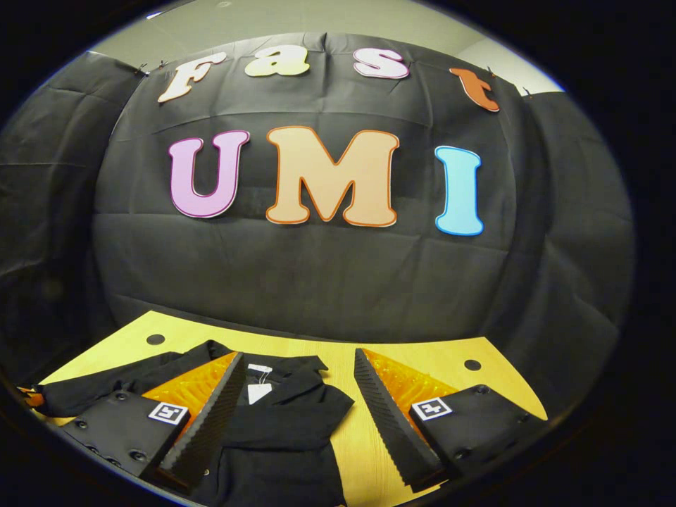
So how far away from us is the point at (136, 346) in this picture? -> 38.1 cm
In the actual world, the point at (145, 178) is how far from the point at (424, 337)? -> 111.9 cm
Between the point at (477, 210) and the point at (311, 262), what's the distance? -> 53.3 cm
